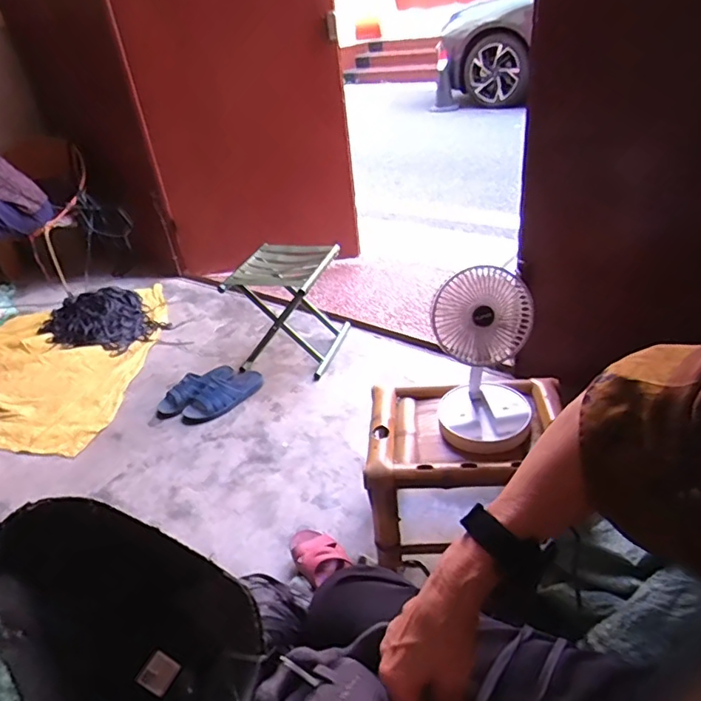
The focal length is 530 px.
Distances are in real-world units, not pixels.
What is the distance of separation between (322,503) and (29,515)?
33.42 inches

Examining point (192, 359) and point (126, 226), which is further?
point (126, 226)

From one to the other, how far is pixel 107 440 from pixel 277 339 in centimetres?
59.5

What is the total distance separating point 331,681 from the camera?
41.1cm

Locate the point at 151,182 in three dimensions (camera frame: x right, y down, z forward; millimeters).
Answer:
(-817, -689, 2185)

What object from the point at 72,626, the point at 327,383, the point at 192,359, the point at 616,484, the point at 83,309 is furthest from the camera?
the point at 83,309

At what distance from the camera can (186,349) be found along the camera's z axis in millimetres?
1803

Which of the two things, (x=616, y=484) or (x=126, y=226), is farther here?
(x=126, y=226)

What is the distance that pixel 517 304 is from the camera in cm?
85.8

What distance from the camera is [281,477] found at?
1.254 metres

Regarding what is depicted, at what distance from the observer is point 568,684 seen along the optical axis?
43.0 cm

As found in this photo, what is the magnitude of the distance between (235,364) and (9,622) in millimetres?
1360

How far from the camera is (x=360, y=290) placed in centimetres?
208.9

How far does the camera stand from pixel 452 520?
3.644 ft

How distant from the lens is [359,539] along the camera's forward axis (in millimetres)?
1074

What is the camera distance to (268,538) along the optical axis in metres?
1.122

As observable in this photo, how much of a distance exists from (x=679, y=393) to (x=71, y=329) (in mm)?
2038

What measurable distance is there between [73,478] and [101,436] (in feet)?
0.521

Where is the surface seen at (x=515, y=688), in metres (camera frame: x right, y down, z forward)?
(0.132, 0.271, 0.428)

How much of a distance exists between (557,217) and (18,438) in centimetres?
159.7

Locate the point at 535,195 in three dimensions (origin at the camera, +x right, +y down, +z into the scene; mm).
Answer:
(468, -391, 1347)

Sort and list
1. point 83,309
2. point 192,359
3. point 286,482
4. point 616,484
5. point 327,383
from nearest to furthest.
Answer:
point 616,484 → point 286,482 → point 327,383 → point 192,359 → point 83,309

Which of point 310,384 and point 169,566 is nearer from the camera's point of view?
point 169,566
